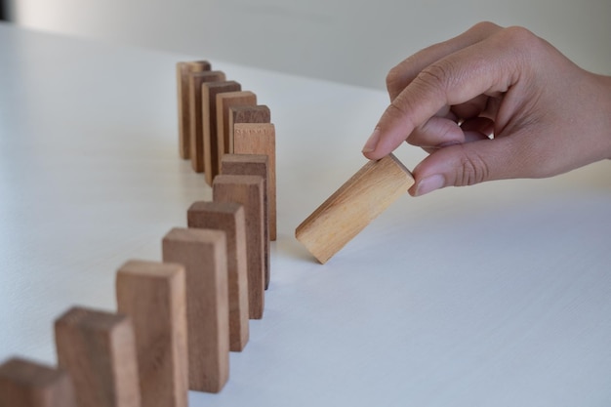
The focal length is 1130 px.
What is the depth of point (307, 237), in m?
0.600
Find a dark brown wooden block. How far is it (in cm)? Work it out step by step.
Pixel: (235, 260)
Edges: (218, 203), (245, 345)
Span in the image = √((245 - 218)² + (345 - 203)²) = 145 px
Physical span ≈ 6.2 cm
Distance from the camera = focal length · physical span / span in the image = 1130 · 6.2 / 145 = 48.3 cm
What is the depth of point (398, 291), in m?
0.573
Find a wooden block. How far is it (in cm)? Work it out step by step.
Pixel: (203, 304)
Edges: (195, 229), (215, 391)
Span in the image = √((215 - 195)² + (391 - 229)²) = 163 px
Physical span ≈ 6.7 cm
Distance from the camera = focal length · physical span / span in the image = 1130 · 6.7 / 163 = 46.4 cm
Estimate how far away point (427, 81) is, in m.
0.621
